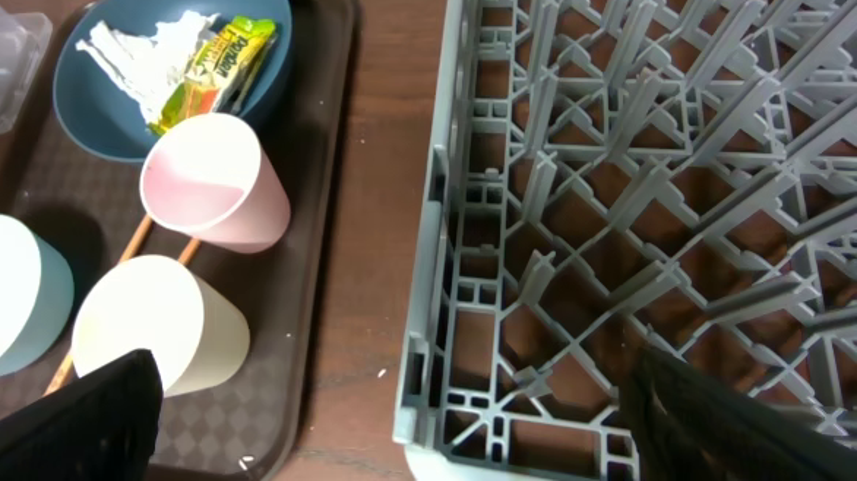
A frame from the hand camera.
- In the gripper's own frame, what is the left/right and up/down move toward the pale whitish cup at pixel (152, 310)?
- You'd move 4.9 inches to the left and 3.1 inches down.
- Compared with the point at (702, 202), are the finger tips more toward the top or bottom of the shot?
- The finger tips are nearer the bottom of the shot than the point at (702, 202).
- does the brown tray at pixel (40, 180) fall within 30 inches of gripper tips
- Yep
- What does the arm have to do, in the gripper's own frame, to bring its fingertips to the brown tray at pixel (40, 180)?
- In the tool frame, the offset from the fingertips to the brown tray at pixel (40, 180) is 11.8 inches to the left, 2.7 inches down and 12.1 inches forward.
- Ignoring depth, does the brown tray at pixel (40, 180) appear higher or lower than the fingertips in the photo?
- In the photo, the brown tray at pixel (40, 180) appears higher than the fingertips.
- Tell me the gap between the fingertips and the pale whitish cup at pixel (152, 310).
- Distance is 7.9 inches.
